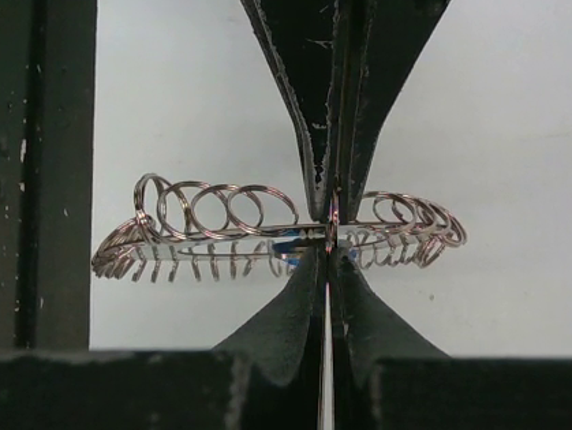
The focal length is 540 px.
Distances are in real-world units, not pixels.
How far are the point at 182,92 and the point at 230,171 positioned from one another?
0.067 meters

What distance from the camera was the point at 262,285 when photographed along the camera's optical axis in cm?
38.7

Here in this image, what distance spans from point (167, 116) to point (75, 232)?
0.331ft

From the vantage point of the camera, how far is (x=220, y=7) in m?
0.406

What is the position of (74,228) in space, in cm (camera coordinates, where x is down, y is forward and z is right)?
(0.9, 37.0, -14.1)

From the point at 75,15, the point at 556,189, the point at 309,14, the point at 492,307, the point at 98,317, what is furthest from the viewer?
the point at 556,189

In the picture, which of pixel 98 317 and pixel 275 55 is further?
pixel 98 317

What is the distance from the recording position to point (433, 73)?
438 mm

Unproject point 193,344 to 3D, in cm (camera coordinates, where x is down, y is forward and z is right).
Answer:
(8.8, 37.3, -6.2)

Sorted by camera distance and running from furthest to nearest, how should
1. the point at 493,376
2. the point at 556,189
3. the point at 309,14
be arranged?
1. the point at 556,189
2. the point at 309,14
3. the point at 493,376

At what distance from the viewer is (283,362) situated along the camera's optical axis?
2.87 inches

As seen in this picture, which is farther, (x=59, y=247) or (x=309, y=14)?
(x=59, y=247)

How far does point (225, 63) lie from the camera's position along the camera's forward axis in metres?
0.402

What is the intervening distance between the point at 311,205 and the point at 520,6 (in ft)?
1.366

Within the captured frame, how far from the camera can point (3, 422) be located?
0.034 m

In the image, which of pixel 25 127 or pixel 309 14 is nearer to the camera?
pixel 309 14

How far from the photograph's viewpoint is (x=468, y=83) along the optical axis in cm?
44.3

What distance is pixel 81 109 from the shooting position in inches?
15.11

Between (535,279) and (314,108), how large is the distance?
375mm

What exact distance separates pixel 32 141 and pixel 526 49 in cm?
41.0

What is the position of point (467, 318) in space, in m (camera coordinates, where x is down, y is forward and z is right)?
(0.082, 0.415, 0.144)

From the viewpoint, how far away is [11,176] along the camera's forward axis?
0.360 metres

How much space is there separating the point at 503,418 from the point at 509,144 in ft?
1.497
